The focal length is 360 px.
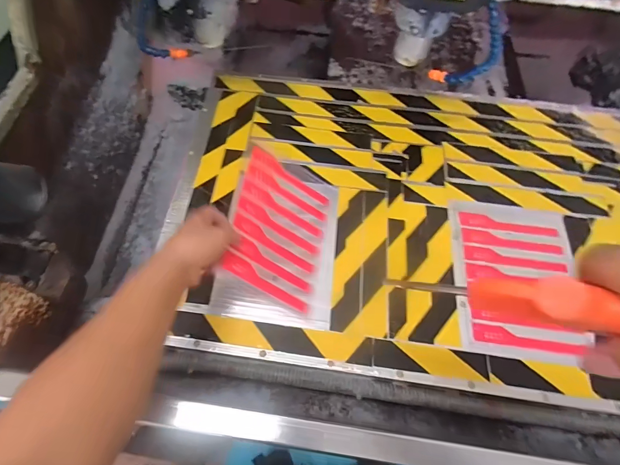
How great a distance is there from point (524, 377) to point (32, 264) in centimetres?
70.5

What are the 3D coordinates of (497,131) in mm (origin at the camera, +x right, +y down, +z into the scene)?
(375, -205, 760)

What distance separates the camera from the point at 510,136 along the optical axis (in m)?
0.76

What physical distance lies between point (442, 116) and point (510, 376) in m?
0.51

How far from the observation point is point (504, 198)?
0.68 meters

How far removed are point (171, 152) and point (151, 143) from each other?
0.06 meters

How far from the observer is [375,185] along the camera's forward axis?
67.4cm

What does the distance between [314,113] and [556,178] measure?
47.8 cm

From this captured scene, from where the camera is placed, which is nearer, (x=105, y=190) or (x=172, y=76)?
(x=105, y=190)

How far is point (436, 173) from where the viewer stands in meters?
0.70

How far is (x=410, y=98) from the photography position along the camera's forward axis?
30.64 inches

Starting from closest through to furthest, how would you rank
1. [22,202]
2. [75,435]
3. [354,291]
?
[75,435] < [22,202] < [354,291]

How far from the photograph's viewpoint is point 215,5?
618 millimetres

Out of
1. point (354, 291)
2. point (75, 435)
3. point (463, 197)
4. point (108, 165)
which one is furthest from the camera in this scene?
point (108, 165)

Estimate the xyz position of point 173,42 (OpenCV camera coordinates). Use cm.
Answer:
(-36.2, -50.2, 90.3)

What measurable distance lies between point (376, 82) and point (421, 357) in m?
0.66

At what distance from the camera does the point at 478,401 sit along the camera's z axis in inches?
20.67

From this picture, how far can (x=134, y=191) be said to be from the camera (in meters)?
0.83

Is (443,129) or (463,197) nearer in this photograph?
(463,197)

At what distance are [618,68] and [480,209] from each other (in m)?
0.74

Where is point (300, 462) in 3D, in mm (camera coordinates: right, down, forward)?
(-35, 744, 1150)

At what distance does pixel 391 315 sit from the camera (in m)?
0.56

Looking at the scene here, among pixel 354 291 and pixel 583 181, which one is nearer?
pixel 354 291
